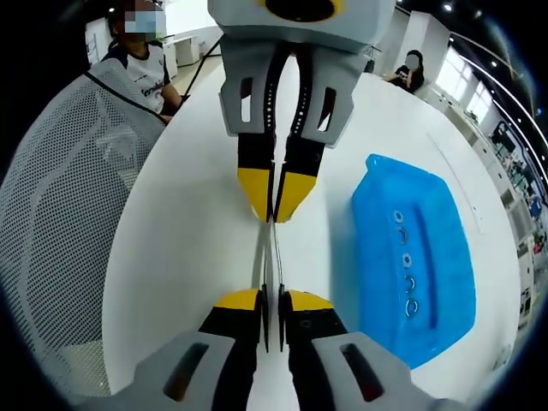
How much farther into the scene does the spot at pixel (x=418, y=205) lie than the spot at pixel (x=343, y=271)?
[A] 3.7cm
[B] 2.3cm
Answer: A
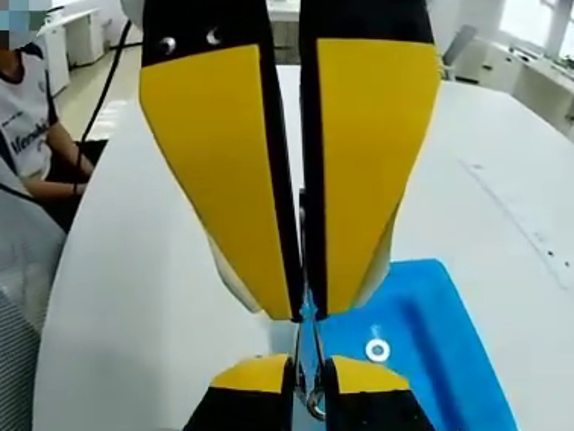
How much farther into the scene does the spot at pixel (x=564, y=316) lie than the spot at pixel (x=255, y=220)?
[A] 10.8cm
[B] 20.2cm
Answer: B
